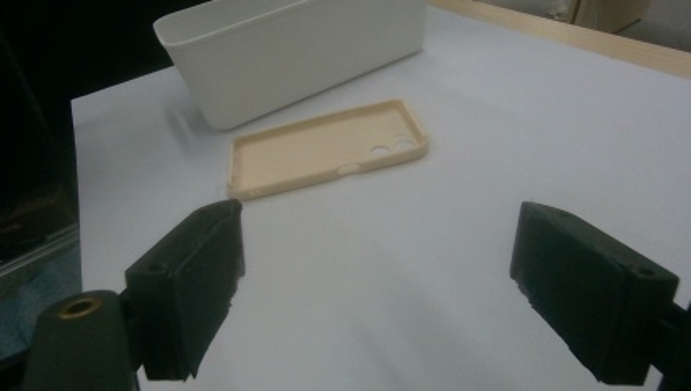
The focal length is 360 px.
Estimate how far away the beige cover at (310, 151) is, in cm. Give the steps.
Physical span ~ 16.9 cm
Edges: (228, 172), (419, 125)
Span in the image = sqrt((419 - 228)**2 + (172 - 125)**2) = 197 px
Distance from the camera = focal length * physical span / span in the image = 360 * 16.9 / 197 = 30.9 cm
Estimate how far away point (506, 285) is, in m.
0.201
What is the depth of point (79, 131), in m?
0.404
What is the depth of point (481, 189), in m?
0.253
